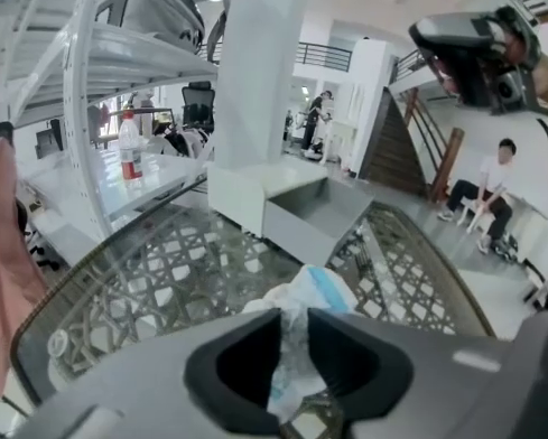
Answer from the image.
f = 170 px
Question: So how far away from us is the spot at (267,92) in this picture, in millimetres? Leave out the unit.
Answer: 375

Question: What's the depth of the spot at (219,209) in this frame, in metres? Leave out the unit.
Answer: 0.295

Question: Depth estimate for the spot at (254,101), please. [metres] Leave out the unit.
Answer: 0.389

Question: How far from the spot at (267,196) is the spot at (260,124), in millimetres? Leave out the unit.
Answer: 281

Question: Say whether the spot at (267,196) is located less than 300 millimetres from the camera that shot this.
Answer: yes

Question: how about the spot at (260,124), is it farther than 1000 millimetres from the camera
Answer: no

